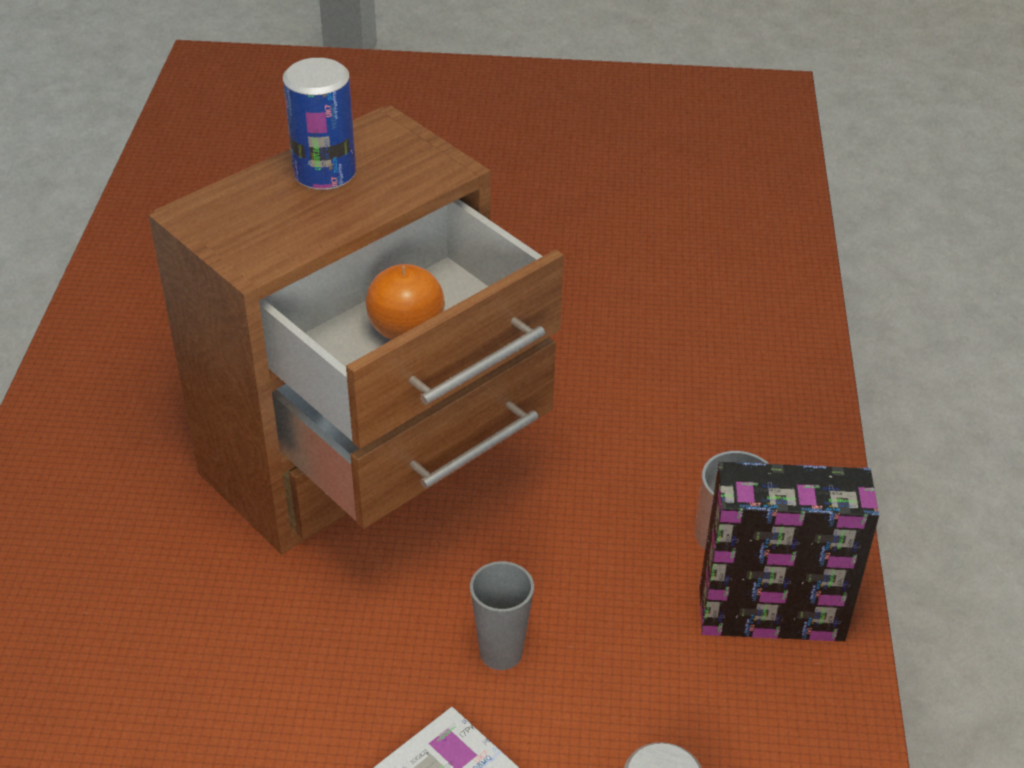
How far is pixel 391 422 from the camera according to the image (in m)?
1.437

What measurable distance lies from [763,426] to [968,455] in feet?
3.441

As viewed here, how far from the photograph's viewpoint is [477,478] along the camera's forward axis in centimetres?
175.6

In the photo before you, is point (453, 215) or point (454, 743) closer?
point (454, 743)

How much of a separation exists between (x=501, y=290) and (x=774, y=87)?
1126 mm

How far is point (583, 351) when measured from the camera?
1925 mm

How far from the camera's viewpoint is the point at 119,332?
194.2 cm

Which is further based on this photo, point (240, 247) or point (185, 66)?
point (185, 66)

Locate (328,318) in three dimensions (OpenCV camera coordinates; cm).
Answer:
(-19.5, -6.9, 156.1)

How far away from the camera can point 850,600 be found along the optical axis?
153.7cm

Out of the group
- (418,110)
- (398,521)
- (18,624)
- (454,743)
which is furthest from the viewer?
(418,110)

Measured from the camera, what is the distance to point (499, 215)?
2.142 m

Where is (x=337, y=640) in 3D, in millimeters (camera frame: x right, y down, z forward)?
(-187, 275, 1579)

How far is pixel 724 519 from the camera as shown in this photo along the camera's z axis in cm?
146.2

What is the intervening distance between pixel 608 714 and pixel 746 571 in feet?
0.671

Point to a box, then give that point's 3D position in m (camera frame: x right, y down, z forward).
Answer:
(786, 550), at (0.278, 0.168, 1.489)

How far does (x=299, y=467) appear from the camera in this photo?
157.2cm

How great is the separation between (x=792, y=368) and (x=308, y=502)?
2.191 feet
